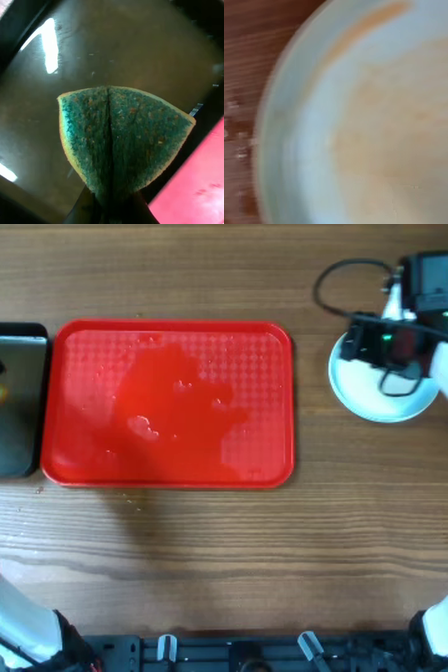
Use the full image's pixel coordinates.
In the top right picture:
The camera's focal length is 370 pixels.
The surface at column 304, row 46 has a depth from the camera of 187 mm.
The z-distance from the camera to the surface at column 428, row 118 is 199 mm.
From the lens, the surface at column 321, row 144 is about 198 mm away.
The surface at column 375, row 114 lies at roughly 199 mm from the camera.
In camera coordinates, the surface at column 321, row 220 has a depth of 198 mm.
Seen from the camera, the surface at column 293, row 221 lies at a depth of 196 mm.
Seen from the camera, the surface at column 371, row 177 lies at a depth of 200 mm.
